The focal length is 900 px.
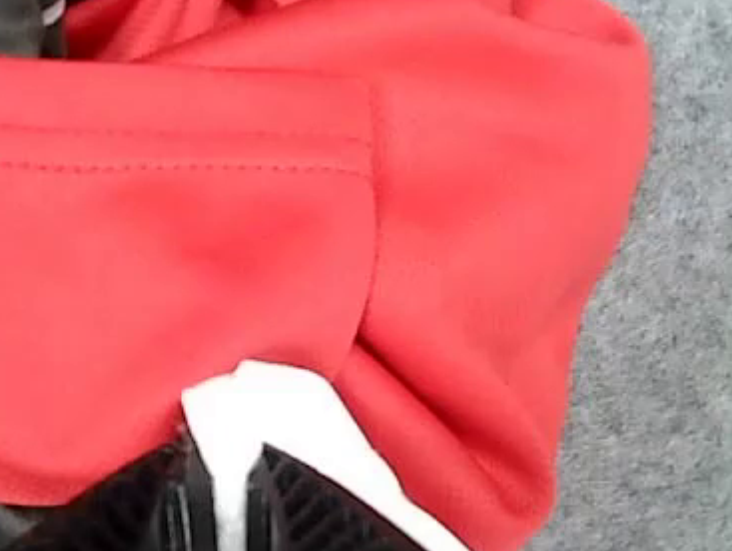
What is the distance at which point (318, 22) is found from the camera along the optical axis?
0.500 feet

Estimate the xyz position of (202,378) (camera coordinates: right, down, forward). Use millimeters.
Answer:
(-25, 16, 136)

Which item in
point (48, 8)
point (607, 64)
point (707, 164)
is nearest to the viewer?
point (48, 8)

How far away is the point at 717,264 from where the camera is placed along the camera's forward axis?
0.221m

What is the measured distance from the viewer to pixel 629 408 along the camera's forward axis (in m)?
0.222

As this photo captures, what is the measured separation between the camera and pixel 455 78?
0.158 meters

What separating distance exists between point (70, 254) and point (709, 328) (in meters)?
0.155

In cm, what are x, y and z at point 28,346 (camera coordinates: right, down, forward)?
(-4.9, 1.0, 12.8)

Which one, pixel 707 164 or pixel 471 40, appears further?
pixel 707 164

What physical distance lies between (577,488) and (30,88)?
15.7 centimetres

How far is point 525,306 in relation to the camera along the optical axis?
161 mm

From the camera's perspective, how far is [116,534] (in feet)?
0.339

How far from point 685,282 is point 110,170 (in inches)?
5.61

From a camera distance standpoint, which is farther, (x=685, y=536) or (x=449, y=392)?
(x=685, y=536)

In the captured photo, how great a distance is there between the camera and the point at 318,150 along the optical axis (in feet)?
0.462

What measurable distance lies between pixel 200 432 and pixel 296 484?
0.019m

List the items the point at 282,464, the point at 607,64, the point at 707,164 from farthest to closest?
the point at 707,164 > the point at 607,64 > the point at 282,464

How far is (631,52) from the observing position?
17.6cm

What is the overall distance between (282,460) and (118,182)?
47 mm

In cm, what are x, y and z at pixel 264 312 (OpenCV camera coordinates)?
(-1.5, 0.6, 13.7)

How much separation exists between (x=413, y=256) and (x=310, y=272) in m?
0.019

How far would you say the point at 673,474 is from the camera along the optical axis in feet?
0.748

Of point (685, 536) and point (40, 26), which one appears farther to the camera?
point (685, 536)
